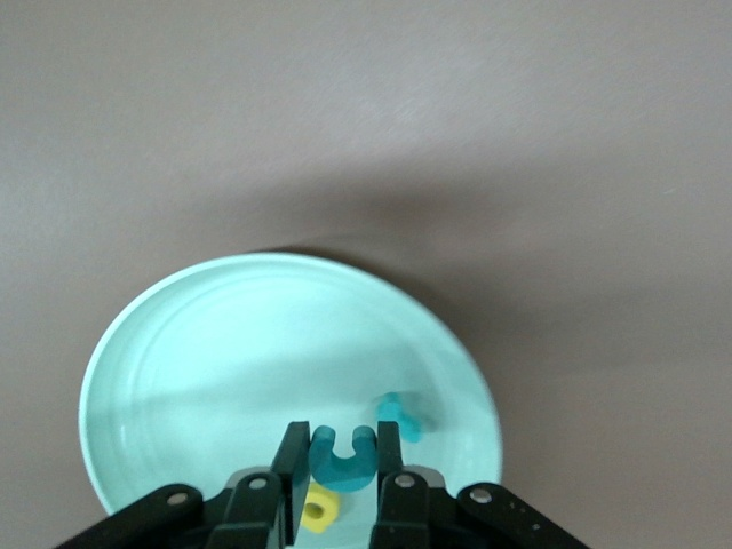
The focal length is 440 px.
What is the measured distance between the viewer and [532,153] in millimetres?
189

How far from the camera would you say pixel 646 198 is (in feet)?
0.63

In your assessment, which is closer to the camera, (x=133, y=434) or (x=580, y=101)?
(x=580, y=101)

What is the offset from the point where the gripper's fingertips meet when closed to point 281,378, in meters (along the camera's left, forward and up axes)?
(0.032, 0.051, 0.014)

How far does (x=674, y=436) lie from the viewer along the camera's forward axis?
0.725ft

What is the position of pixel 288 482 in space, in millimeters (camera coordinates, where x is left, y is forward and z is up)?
(23, 126, -58)

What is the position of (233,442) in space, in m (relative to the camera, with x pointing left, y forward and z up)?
(0.069, 0.225, -0.083)

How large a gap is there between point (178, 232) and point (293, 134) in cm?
7.0

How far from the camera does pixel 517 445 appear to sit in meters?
0.23

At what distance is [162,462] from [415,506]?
172mm

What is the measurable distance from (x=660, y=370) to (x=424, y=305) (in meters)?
0.12

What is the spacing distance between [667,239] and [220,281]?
199 millimetres

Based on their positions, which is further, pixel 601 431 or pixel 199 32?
pixel 601 431

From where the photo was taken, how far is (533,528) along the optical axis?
96 mm

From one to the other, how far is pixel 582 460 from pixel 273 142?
0.22 metres

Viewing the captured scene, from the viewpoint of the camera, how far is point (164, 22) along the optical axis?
0.18 meters

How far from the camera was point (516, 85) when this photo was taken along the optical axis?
0.18 m

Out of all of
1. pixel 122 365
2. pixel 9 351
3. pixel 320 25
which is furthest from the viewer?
pixel 9 351

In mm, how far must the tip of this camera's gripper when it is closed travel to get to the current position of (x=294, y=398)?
59

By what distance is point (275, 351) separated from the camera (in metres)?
0.21

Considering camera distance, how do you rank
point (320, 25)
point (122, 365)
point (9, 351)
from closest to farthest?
1. point (320, 25)
2. point (122, 365)
3. point (9, 351)

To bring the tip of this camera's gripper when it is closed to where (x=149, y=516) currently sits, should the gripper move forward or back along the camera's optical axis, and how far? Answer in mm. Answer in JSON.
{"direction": "back", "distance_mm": 62}

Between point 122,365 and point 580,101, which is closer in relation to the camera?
point 580,101

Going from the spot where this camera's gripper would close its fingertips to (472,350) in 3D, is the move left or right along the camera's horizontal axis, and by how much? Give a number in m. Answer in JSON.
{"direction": "right", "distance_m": 0.060}

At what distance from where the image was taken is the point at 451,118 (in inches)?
7.35

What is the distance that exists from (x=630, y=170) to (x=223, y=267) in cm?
17.7

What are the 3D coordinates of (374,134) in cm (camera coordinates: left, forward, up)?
(-0.2, 19.0, 6.2)
